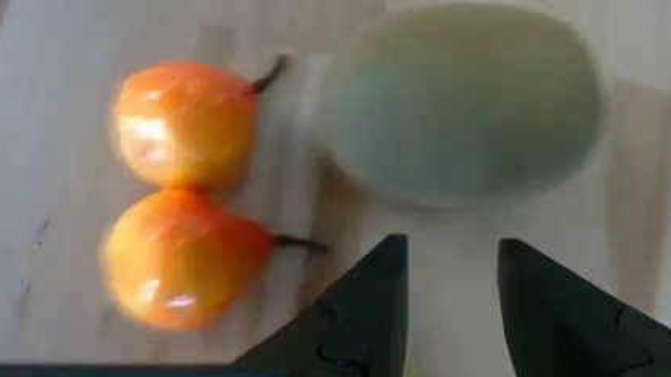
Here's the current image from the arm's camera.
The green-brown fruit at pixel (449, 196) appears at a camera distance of 14.4 centimeters.
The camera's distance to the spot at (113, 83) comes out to 14.4 centimeters.
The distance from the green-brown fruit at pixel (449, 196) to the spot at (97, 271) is 9.2 centimeters.
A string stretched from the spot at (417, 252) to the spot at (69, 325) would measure 8.9 centimeters.
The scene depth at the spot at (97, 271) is 13.5 centimeters.
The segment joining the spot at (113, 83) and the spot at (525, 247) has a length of 11.3 centimeters.
